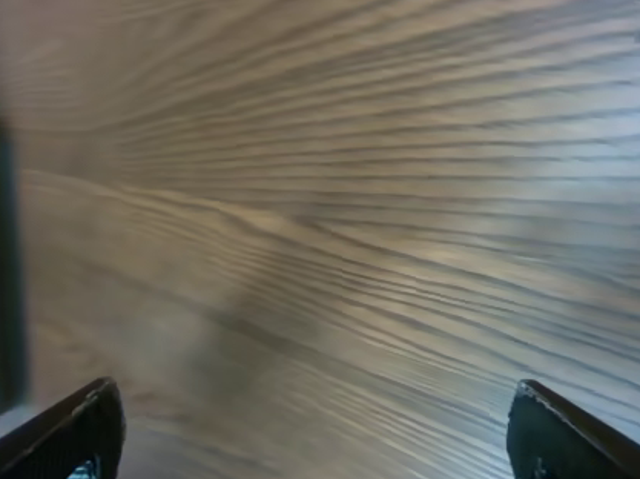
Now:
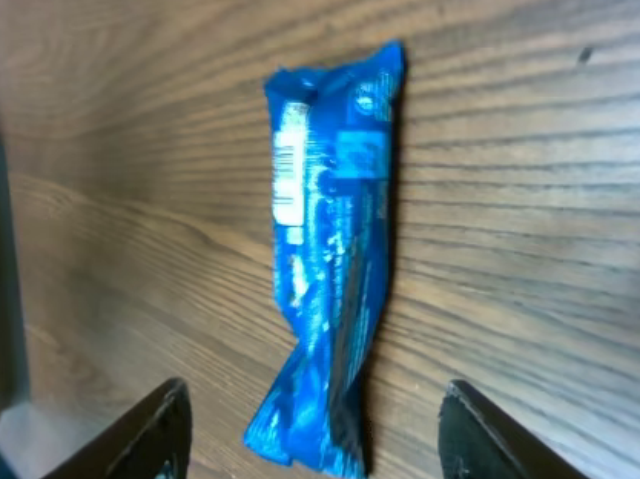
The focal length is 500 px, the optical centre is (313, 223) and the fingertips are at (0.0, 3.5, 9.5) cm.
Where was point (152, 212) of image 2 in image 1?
[184, 201]
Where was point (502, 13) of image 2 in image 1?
[566, 1]
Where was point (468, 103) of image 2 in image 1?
[531, 84]
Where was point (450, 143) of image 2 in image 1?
[511, 122]
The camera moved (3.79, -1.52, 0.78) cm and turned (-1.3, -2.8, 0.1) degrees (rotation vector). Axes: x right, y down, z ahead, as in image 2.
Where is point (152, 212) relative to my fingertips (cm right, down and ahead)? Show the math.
In image 1: (184, 201)
Lens distortion: small
Corrected for the turn = (184, 201) rotated by (1.3, 2.8, -0.1) degrees = (210, 190)
Parallax in x = 210 − 152 = 58 px
Pixels from centre = 210 − 313 = -103 px
Depth = (focal length × move right − pixels from centre × move ahead) / parallax = (500 × 3.79 − (-103) × 0.78) / 58 = (1895 − (-80.34)) / 58 = 1975.34 / 58 = 34.1 cm
Right of the camera = (x − centre x) × depth / focal length = (152 − 313) × 34.1 / 500 = -11.0 cm
Down from the camera = (y − centre y) × depth / focal length = (212 − 223) × 34.1 / 500 = -0.8 cm
From the fingertips = (right, down, depth) − fingertips = (-11.0, -0.8, 34.1) − (0.0, 3.5, 9.5) = (-11.0, -4.3, 24.6) cm
Between the fingers? no
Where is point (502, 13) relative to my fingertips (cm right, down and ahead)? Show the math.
In image 1: (566, 1)
Lens distortion: small
Corrected for the turn = (566, 1) rotated by (1.3, 2.8, -0.1) degrees = (600, -19)
Parallax in x = 600 − 502 = 98 px
Pixels from centre = 600 − 313 = 287 px
Depth = (focal length × move right − pixels from centre × move ahead) / parallax = (500 × 3.79 − 287 × 0.78) / 98 = (1895 − 223.86) / 98 = 1671.14 / 98 = 17.1 cm
Right of the camera = (x − centre x) × depth / focal length = (502 − 313) × 17.1 / 500 = 6.5 cm
Down from the camera = (y − centre y) × depth / focal length = (13 − 223) × 17.1 / 500 = -7.2 cm
From the fingertips = (right, down, depth) − fingertips = (6.5, -7.2, 17.1) − (0.0, 3.5, 9.5) = (6.5, -10.7, 7.6) cm
Between the fingers? no
